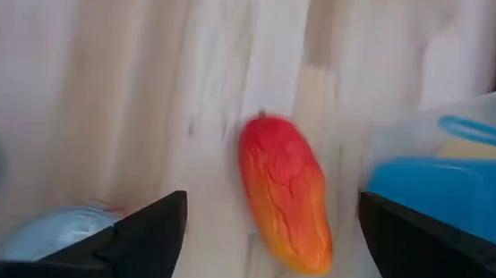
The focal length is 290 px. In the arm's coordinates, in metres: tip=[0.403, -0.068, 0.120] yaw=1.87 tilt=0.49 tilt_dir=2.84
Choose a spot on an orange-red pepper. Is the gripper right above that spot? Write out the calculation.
Orange-red pepper: at (283, 177)
Going straight down, the gripper lands at: (214, 182)
Offset right in the image ~ 0.035 m
Offset up in the image ~ 0.006 m
Image right, in the arm's axes = (cos(yaw), sin(yaw)) = (cos(1.87), sin(1.87)) = (-0.295, 0.956)
Image up, in the arm's axes = (-sin(yaw), cos(yaw)) = (-0.956, -0.295)
Move = offset right * image right + offset up * image up = 0.035 * (-0.295, 0.956) + 0.006 * (-0.956, -0.295) = (-0.016, 0.032) m
Goal = tip + move = (0.403, -0.068) + (-0.016, 0.032) = (0.387, -0.036) m
Distance to move = sqrt((-0.016)**2 + 0.032**2) = 0.036 m
Lined up (within 0.02 m)? 0.036 >= 0.02, so no
